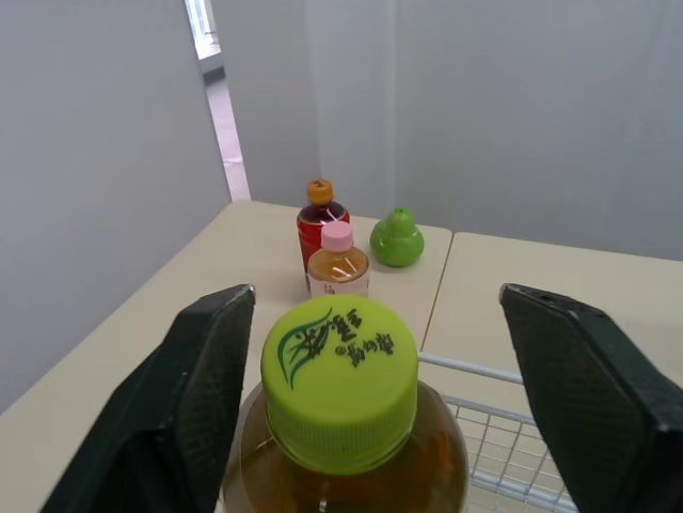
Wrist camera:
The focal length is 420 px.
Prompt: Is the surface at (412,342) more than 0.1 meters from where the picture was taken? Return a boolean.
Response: False

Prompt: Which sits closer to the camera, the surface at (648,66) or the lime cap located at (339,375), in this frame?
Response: The lime cap located at (339,375)

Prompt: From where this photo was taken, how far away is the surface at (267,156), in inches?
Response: 33.6 inches

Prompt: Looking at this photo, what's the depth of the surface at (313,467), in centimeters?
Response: 7.6 centimeters

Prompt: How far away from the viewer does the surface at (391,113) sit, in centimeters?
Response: 102.6 centimeters

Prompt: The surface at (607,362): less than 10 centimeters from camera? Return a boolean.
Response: True

